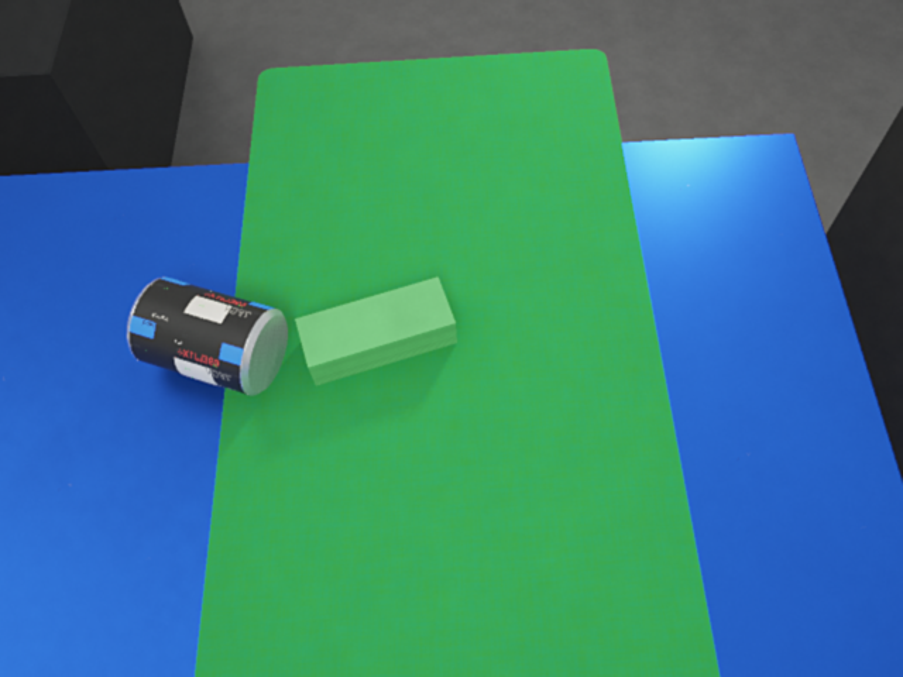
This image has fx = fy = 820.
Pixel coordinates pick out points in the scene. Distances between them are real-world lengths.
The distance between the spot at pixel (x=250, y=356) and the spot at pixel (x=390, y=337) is 113 mm.
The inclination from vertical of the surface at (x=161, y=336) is 50 deg.
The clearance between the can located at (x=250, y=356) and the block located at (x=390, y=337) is 8 mm.
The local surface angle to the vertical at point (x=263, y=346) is 0 deg.
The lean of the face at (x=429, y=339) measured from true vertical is 1 deg.
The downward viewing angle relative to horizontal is 61 deg.
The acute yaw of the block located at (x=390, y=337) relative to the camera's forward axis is 76 deg.
